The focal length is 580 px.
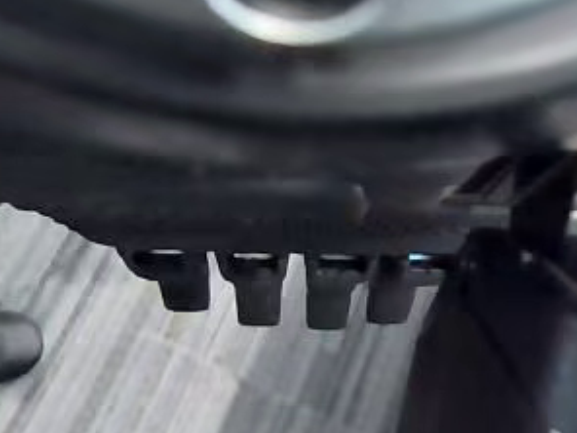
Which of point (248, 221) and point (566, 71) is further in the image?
point (248, 221)

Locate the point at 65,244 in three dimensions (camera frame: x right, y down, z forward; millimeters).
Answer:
(-210, 28, 559)

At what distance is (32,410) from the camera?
0.507m

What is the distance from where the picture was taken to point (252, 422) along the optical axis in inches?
22.73

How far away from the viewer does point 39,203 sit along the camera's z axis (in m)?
0.073

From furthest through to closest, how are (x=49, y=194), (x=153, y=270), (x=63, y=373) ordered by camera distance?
(x=63, y=373) > (x=153, y=270) > (x=49, y=194)

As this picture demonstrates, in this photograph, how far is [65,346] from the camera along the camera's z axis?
0.533 metres

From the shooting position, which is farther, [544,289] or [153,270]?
[153,270]

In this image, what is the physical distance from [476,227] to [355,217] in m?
0.014

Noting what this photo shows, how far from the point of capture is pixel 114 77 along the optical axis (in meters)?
0.052

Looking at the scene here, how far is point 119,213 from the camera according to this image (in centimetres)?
7.3

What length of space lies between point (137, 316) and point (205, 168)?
535 millimetres

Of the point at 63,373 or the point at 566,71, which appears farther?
the point at 63,373

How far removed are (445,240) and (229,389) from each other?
0.540 meters

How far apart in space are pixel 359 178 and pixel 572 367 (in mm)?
26

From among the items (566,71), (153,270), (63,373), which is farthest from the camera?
(63,373)

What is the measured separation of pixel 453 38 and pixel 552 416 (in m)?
0.031

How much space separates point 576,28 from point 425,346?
0.126ft

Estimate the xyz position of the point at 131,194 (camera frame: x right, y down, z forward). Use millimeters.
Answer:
(-17, -2, 66)

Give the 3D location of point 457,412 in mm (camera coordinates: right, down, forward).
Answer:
(17, 20, 56)

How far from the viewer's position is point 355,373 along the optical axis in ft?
2.089

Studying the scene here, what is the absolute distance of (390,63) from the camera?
0.048 metres

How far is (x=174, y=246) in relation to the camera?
0.093 metres
